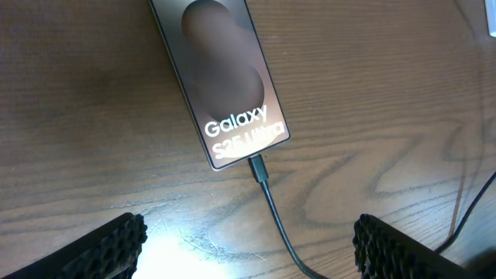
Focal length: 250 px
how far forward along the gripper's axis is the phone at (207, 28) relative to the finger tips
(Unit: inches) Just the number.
5.9
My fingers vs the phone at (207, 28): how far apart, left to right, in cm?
left: 3.4
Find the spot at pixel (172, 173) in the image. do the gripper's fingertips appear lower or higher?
lower
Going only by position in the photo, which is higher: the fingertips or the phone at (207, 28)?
the phone at (207, 28)
